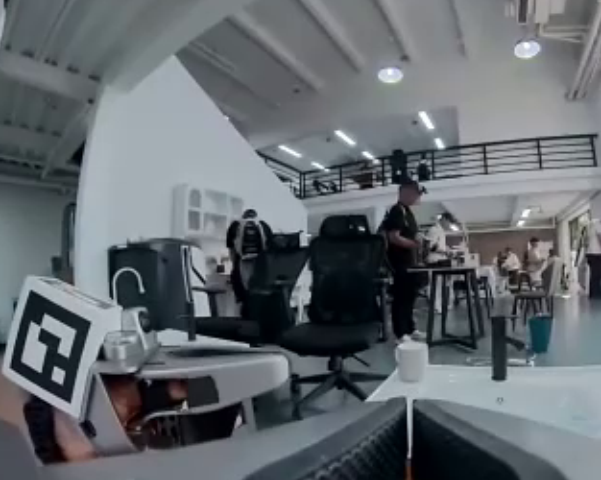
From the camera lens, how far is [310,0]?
5.39 m

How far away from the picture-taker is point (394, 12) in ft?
17.34

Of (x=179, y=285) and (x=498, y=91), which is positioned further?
(x=498, y=91)

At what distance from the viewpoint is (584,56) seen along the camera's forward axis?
341.5 centimetres

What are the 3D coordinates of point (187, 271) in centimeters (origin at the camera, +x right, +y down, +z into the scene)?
(-101.5, 27.1, 267.8)

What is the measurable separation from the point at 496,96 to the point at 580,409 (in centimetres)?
798.2

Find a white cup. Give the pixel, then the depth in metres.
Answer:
[408,361], 0.746 metres

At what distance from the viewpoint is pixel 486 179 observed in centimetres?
576.2

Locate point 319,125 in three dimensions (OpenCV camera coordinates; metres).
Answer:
(0.442, -3.429, 8.568)

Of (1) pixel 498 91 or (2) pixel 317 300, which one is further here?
(1) pixel 498 91

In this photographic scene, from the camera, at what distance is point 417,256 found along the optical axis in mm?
2727

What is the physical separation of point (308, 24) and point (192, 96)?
3749mm

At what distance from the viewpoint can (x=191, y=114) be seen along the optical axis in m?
4.45

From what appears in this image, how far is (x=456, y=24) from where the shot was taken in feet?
17.04

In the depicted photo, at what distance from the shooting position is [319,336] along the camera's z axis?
5.128ft

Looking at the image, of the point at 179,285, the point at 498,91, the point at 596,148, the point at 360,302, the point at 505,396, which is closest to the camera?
the point at 505,396

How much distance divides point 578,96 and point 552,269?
609.5 centimetres

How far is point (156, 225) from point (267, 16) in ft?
17.95
